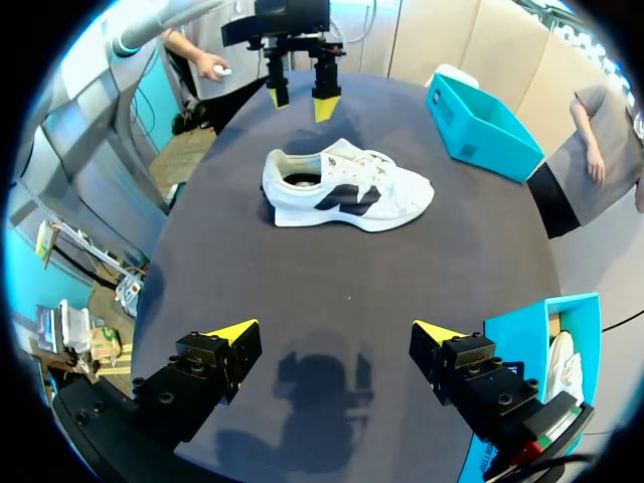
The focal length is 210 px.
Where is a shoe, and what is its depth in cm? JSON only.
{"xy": [345, 183], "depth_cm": 28.8}
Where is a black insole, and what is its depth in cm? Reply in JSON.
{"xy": [296, 178], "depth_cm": 33.7}
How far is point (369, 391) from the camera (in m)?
0.245
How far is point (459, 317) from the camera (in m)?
0.294
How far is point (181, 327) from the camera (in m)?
0.264
